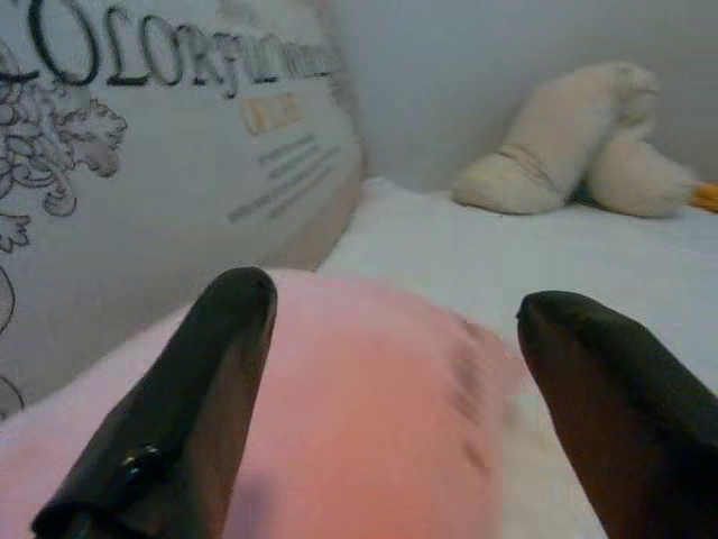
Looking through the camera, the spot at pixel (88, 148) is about 0.291 metres away.
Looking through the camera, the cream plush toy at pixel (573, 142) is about 0.862 metres away.
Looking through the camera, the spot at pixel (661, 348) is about 0.074 metres away.
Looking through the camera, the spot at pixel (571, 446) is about 0.086 metres away.
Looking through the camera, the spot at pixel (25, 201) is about 0.246 metres away.
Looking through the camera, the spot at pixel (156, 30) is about 0.376 metres away.
